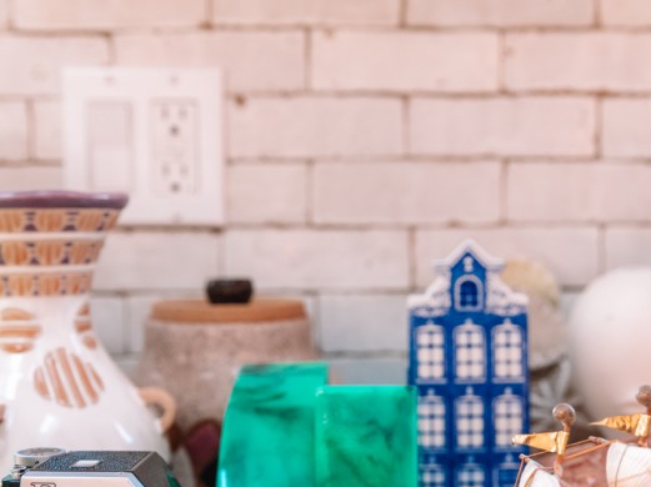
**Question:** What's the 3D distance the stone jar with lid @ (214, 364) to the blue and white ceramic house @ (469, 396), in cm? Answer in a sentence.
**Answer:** The estimated distance from the blue and white ceramic house @ (469, 396) to the stone jar with lid @ (214, 364) is 14.4 cm.

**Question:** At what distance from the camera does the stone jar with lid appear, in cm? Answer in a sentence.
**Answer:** The photo places the stone jar with lid at a depth of 98.0 cm.

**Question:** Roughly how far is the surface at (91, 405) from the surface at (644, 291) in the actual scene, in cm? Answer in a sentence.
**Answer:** The distance from the surface at (91, 405) to the surface at (644, 291) is 31.8 cm.

